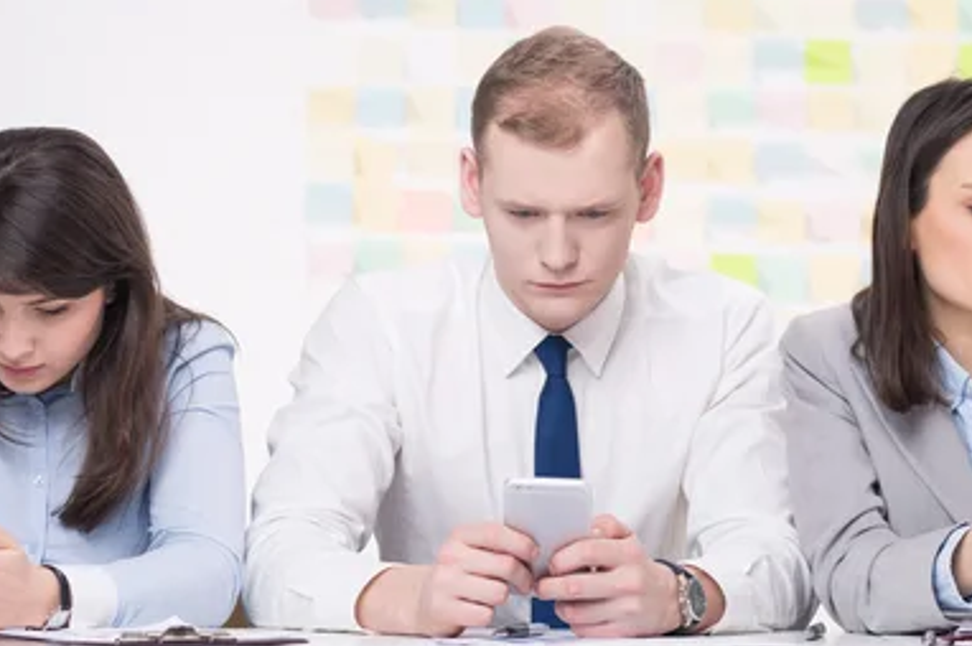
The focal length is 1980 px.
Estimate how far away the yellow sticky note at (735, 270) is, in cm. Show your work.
Opposite edges: (711, 256), (758, 274)
Physical size ≈ 10.3 cm
Size in pixels = √((758 − 711)² + (274 − 256)²) = 50 px
Depth = focal length × physical size ÷ size in pixels = 1980 × 10.3 ÷ 50 = 407.9 cm
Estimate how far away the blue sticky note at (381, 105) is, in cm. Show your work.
Opposite edges: (356, 107), (407, 107)
Physical size ≈ 10.4 cm
Size in pixels = 407 − 356 = 51 px
Depth = focal length × physical size ÷ size in pixels = 1980 × 10.4 ÷ 51 = 403.8 cm
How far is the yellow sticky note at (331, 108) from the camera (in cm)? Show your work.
Opposite edges: (307, 106), (354, 106)
Physical size ≈ 9.6 cm
Size in pixels = 354 − 307 = 47 px
Depth = focal length × physical size ÷ size in pixels = 1980 × 9.6 ÷ 47 = 404.4 cm
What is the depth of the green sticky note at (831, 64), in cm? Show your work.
Opposite edges: (804, 62), (852, 62)
Physical size ≈ 9.9 cm
Size in pixels = 852 − 804 = 48 px
Depth = focal length × physical size ÷ size in pixels = 1980 × 9.9 ÷ 48 = 408.4 cm
